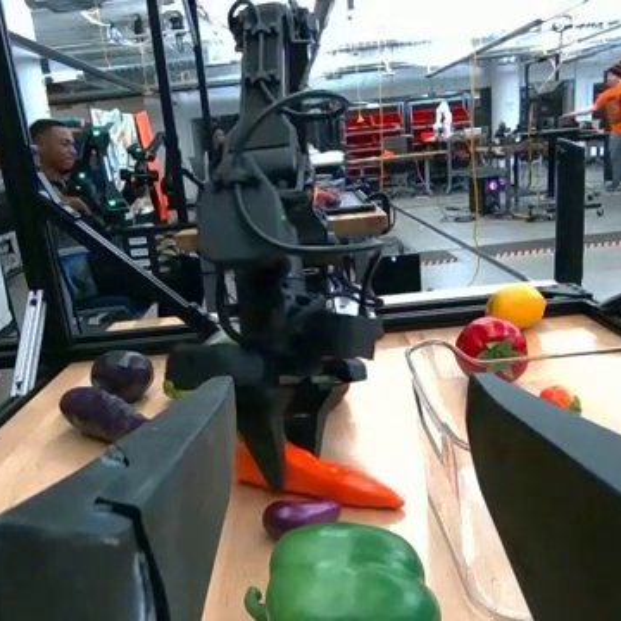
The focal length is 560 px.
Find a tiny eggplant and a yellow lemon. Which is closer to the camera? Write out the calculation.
Tiny eggplant: pixel (280, 516), depth ≈ 37.6 cm
Yellow lemon: pixel (518, 302), depth ≈ 71.2 cm
Depths: 37.6 < 71.2
Answer: tiny eggplant
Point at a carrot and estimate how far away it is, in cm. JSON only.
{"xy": [318, 476], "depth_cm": 41.0}
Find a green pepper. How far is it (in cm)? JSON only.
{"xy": [345, 566], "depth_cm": 24.7}
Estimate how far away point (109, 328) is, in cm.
92.4
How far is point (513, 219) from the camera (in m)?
4.865
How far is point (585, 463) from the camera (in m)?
0.069
